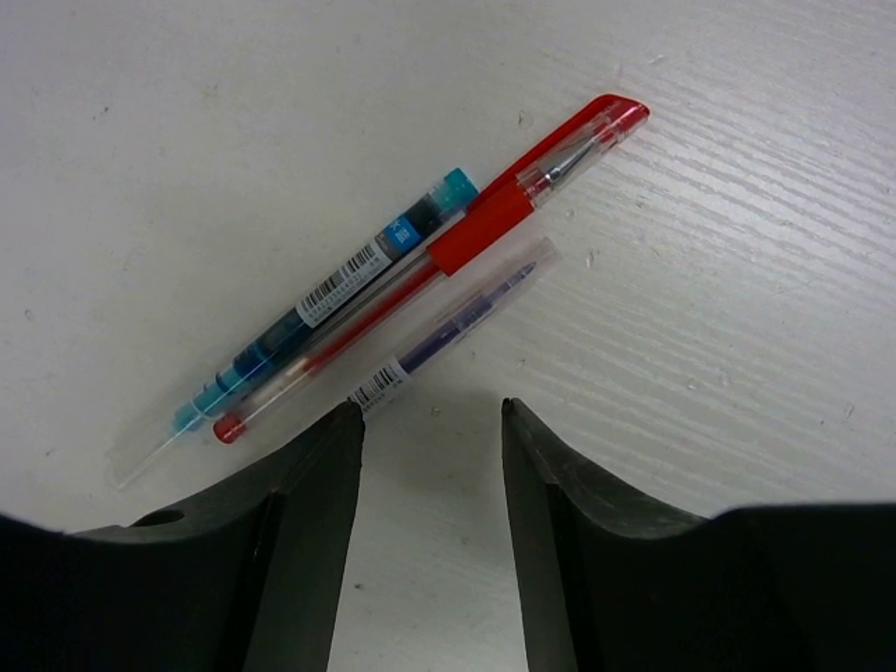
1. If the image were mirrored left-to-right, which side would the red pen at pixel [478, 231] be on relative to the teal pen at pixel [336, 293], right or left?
left
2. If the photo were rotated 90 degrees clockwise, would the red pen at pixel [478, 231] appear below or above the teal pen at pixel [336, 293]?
below
